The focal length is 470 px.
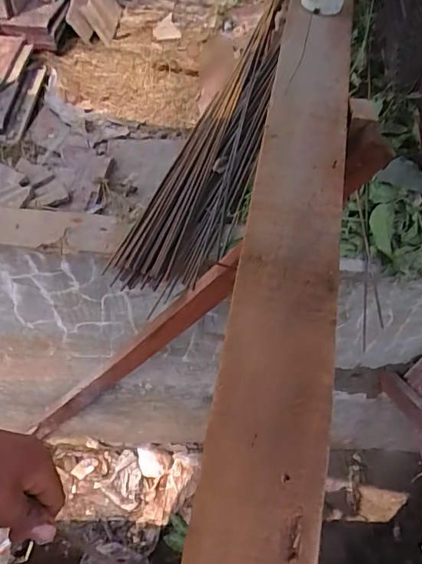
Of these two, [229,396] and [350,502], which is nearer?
[229,396]

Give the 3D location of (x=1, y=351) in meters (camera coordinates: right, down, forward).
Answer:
(-0.626, 0.209, 1.433)

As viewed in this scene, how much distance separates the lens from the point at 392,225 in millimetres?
1137

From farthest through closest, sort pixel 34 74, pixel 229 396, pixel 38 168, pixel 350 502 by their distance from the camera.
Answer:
pixel 350 502 > pixel 34 74 > pixel 38 168 > pixel 229 396

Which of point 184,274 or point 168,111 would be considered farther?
point 168,111

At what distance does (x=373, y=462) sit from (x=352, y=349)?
2.066 feet

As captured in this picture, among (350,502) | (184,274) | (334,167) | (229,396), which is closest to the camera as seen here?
(229,396)

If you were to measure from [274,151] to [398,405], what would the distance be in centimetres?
100.2

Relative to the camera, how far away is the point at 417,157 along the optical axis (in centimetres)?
120.5

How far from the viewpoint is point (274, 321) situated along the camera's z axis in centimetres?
51.5

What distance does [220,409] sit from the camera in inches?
17.71

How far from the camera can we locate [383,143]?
733 mm

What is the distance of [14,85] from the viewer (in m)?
1.382

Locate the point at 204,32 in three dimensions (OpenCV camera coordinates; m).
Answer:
(-0.024, -0.939, 1.859)

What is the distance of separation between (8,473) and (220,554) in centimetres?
18.1

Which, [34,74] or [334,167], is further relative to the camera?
[34,74]

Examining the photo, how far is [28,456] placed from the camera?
1.238ft

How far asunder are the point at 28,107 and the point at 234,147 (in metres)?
0.616

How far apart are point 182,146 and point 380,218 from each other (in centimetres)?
57.5

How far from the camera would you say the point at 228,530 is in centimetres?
38.6

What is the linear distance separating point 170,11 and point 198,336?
1.309 meters

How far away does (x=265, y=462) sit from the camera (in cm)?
41.9

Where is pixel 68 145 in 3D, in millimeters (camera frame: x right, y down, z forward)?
(-405, -388, 1395)
